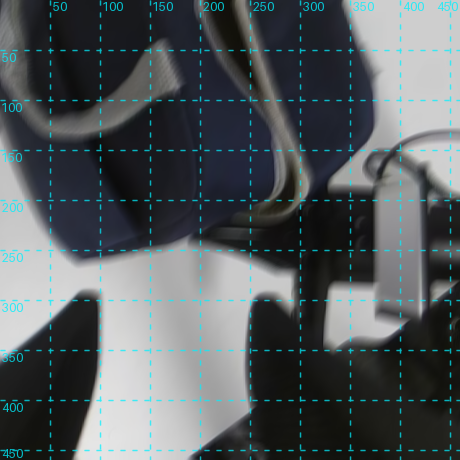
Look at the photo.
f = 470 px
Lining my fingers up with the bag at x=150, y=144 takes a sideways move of 12 millimetres to the left.
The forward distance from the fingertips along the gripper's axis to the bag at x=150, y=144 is 112 millimetres.
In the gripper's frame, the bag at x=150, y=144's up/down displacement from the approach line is 25 millimetres up.
